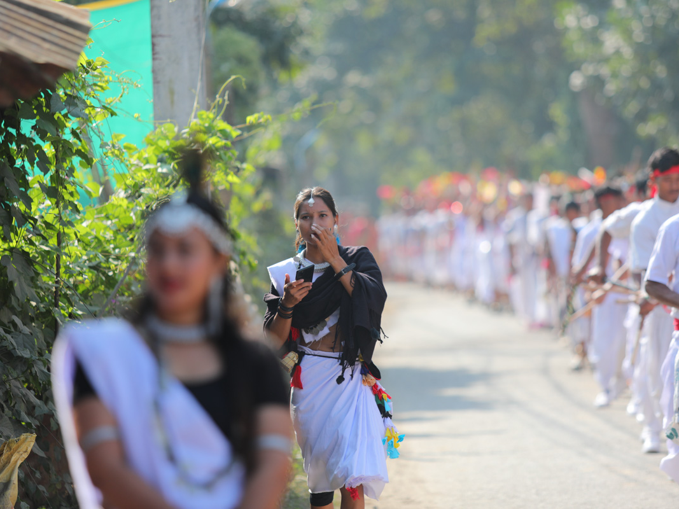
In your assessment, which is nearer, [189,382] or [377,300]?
[189,382]

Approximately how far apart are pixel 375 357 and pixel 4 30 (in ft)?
78.3

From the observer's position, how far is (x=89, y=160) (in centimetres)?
997

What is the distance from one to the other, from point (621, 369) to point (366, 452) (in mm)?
11271

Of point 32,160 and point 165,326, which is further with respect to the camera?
point 32,160

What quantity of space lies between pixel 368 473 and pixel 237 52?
19.9 m

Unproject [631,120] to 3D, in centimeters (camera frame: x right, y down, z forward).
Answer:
(895, -411, 5805)

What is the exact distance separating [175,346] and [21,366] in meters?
4.61

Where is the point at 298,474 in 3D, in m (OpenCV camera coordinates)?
(-0.32, 1.71, 14.64)

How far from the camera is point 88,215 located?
37.9ft

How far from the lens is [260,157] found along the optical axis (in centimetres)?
2168

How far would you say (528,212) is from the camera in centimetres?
3780

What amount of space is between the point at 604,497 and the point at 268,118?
3.39 meters

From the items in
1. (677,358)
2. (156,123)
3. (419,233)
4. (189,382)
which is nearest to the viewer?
(189,382)

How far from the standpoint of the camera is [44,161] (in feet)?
30.7

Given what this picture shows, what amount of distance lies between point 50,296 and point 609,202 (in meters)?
11.2

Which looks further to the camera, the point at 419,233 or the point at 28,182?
the point at 419,233

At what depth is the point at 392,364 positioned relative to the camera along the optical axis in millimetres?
27598

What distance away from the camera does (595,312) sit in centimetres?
2100

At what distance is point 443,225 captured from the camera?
2224 inches

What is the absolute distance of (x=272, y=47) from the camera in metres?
31.8

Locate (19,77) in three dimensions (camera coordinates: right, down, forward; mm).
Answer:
(-1009, -559, 5964)

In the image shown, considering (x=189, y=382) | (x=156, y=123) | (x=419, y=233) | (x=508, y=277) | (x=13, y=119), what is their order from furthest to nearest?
1. (x=419, y=233)
2. (x=508, y=277)
3. (x=156, y=123)
4. (x=13, y=119)
5. (x=189, y=382)
